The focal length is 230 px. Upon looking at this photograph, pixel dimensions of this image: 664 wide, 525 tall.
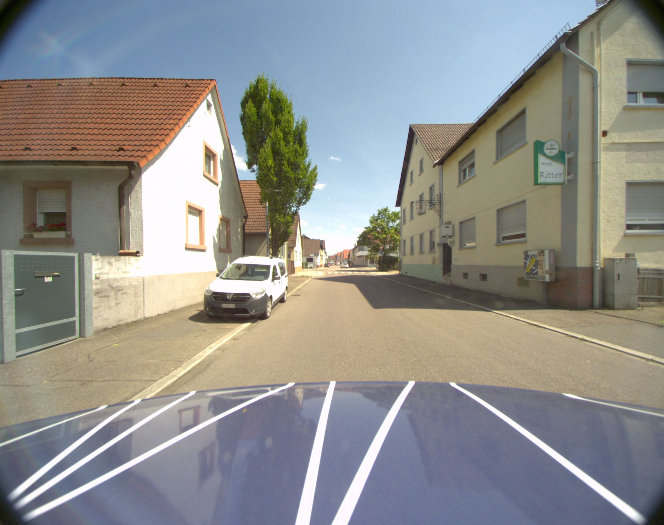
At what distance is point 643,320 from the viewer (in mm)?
5953

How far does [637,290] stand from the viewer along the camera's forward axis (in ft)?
20.9

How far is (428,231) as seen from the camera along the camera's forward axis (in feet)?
60.2

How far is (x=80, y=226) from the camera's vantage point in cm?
595

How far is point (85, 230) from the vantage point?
5.96 m

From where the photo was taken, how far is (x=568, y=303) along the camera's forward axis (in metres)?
7.07

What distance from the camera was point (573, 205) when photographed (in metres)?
6.90

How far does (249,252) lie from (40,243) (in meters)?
12.3

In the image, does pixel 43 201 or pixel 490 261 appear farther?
pixel 490 261

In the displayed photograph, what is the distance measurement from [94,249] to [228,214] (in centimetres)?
565

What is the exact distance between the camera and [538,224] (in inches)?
321

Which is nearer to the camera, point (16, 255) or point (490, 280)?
point (16, 255)

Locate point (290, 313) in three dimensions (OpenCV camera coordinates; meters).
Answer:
(-1.43, 1.63, 7.81)

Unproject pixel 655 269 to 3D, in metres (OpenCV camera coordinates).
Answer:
(9.24, 0.12, 6.69)

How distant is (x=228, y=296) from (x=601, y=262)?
410 inches

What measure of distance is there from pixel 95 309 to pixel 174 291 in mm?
2359

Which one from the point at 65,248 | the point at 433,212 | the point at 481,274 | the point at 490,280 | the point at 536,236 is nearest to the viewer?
the point at 65,248

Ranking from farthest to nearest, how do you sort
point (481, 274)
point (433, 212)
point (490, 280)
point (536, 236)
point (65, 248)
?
point (433, 212) → point (481, 274) → point (490, 280) → point (536, 236) → point (65, 248)

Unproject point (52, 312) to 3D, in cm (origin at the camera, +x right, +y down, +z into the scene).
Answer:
(-511, 85, 424)

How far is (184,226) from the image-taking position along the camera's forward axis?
7809 mm

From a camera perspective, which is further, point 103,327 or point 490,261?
point 490,261

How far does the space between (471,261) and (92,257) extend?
48.9 feet

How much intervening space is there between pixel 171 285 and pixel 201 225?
2695 millimetres
